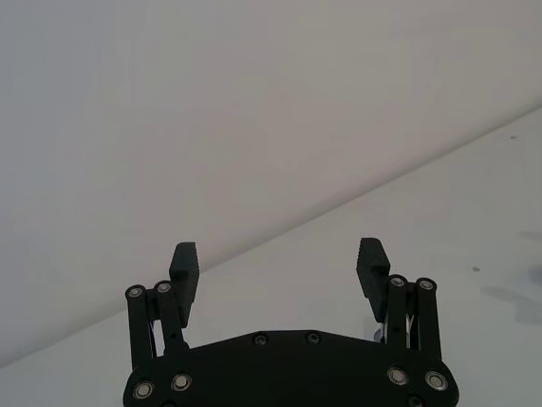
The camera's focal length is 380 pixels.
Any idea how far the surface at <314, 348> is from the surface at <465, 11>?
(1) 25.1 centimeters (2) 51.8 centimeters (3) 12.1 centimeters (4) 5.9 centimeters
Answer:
2
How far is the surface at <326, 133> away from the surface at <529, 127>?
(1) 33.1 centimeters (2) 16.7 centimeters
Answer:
1
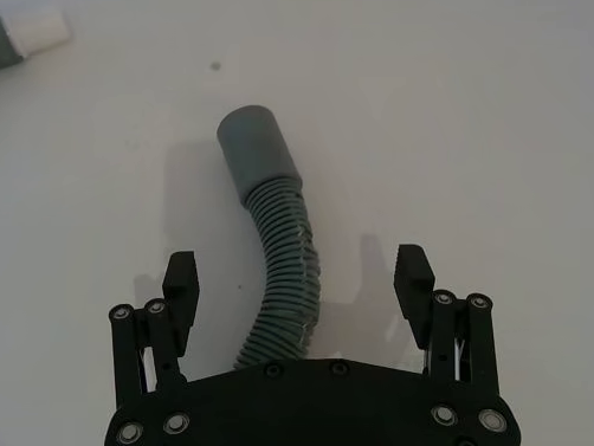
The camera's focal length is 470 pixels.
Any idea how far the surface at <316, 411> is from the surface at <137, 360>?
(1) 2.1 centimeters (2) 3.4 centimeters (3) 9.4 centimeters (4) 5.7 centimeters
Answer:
4
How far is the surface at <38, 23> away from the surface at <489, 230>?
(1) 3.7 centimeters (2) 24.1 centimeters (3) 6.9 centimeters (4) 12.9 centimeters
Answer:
2
